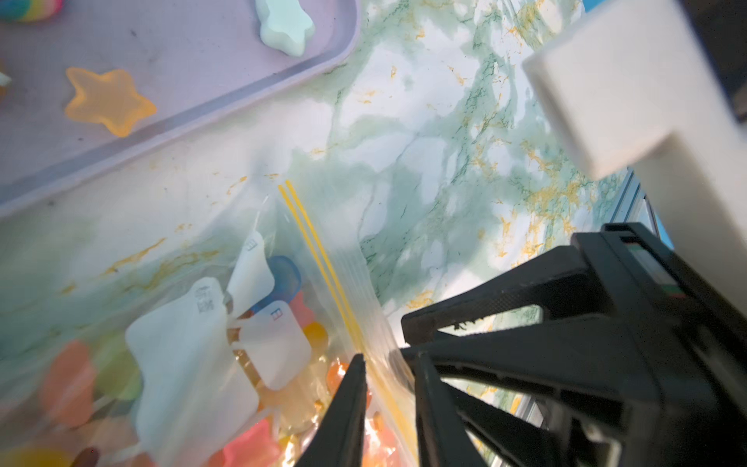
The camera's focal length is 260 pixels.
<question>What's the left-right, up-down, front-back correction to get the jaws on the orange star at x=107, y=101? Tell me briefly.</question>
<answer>You'd move 9.2 cm left, 8.2 cm up and 3.1 cm forward.</answer>
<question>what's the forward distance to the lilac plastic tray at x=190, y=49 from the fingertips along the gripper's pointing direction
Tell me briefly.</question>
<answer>5.9 cm from the fingertips.</answer>
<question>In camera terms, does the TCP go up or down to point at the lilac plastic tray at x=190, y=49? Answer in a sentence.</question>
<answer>Go up to aim at the lilac plastic tray at x=190, y=49.</answer>
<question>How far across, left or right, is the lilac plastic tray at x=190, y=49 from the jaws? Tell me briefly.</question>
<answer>7.8 cm left, roughly.</answer>
